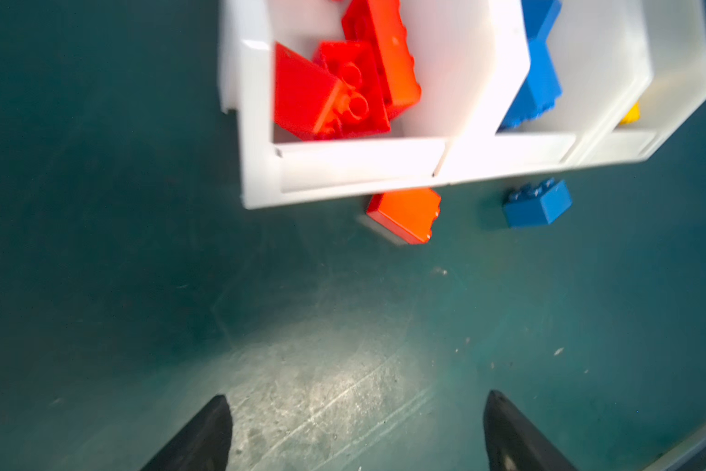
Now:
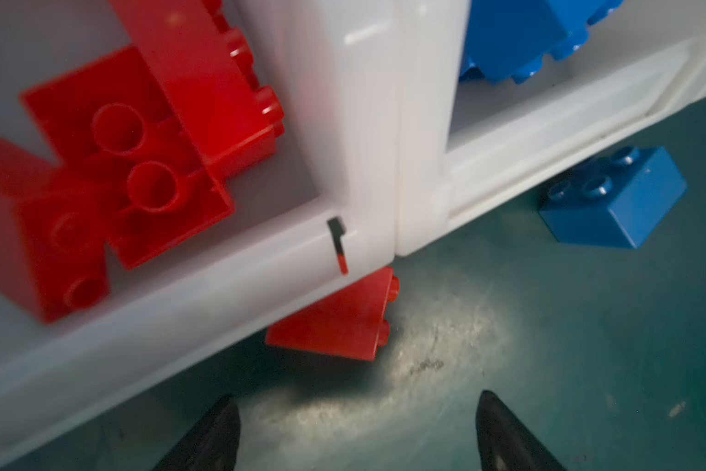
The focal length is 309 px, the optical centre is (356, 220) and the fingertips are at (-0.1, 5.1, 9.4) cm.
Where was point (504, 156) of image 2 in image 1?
[506, 145]
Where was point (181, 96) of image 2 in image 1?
[391, 71]
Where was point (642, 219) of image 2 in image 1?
[553, 209]
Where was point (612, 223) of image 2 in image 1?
[540, 207]
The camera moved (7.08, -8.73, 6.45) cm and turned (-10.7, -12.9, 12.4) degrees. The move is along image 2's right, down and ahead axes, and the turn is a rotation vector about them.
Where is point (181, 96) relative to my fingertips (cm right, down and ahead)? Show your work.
Same point in image 1: (391, 71)
Lens distortion: small
With the camera's turn undone = (391, 71) rotated by (10.7, 12.9, -12.4) degrees = (427, -30)
Parallax in x = 427 - 181 = 246 px
Pixels from centre = 427 - 356 = 71 px
Depth = (focal length * move right - pixels from centre * move ahead) / parallax = (309 * 7.08 - 71 * 6.45) / 246 = (2187.72 - 457.95) / 246 = 1729.77 / 246 = 7.0 cm
Right of the camera ~ -4.0 cm
Down from the camera ~ -2.6 cm
Offset = (right, down, depth) - fingertips = (-4.0, -2.6, 7.0) - (-0.1, 5.1, 9.4) = (-3.9, -7.7, -2.4) cm
Between the fingers? no
